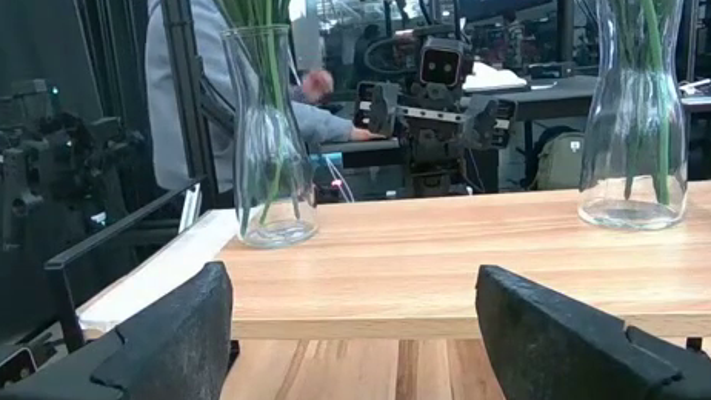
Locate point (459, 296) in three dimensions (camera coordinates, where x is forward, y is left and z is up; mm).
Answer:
(246, -49, -46)

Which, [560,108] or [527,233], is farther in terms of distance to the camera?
[560,108]

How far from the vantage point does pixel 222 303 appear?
0.094 meters

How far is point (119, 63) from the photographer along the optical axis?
2484 mm

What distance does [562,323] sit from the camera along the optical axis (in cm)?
7.9

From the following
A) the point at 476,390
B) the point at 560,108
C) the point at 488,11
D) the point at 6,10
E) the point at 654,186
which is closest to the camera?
the point at 654,186

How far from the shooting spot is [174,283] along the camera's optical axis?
0.288 m

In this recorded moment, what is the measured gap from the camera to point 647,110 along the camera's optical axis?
295 mm

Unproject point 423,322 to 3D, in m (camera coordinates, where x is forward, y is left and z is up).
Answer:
(0.229, -0.030, -0.055)

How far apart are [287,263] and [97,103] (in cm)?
250.6

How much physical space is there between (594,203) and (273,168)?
20.6 centimetres

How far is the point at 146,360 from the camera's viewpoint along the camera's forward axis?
63 mm

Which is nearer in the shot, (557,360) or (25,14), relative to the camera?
(557,360)

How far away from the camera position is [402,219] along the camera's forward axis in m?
0.371

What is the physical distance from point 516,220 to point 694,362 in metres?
0.284

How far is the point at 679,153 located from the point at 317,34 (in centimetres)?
367.5

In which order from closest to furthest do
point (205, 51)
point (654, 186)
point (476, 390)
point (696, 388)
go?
1. point (696, 388)
2. point (654, 186)
3. point (476, 390)
4. point (205, 51)

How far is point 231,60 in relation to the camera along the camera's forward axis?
31.2 cm

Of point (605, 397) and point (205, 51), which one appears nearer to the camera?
point (605, 397)

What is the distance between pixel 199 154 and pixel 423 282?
1.983 feet

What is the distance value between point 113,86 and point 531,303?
280.3 centimetres

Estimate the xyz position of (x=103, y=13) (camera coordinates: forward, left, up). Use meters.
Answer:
(2.402, 1.269, 0.943)

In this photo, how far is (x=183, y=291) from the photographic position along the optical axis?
0.287ft
